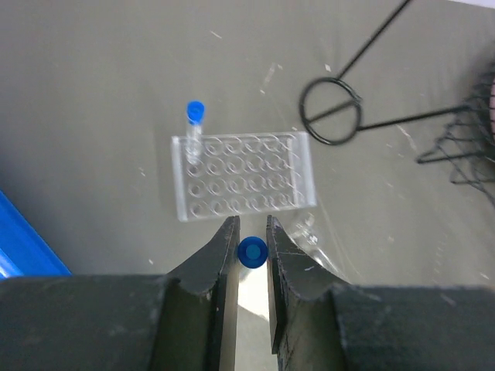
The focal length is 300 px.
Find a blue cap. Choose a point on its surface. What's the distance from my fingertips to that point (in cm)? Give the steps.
Where the fingertips would meet: pixel (253, 224), depth ≈ 14.9 cm
Blue cap: pixel (195, 106), depth ≈ 22.5 cm
Ahead = object depth - fingertip depth = 22.5 - 14.9 = 7.6 cm
Right of the fingertips ≈ -4.3 cm
Down from the fingertips ≈ -7.9 cm
Total distance = sqrt(ahead^2 + right^2 + down^2) = sqrt(7.6^2 + (-4.3)^2 + (-7.9)^2) = 11.8 cm
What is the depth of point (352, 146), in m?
0.363
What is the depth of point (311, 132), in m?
0.346
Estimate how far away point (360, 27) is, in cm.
38.2
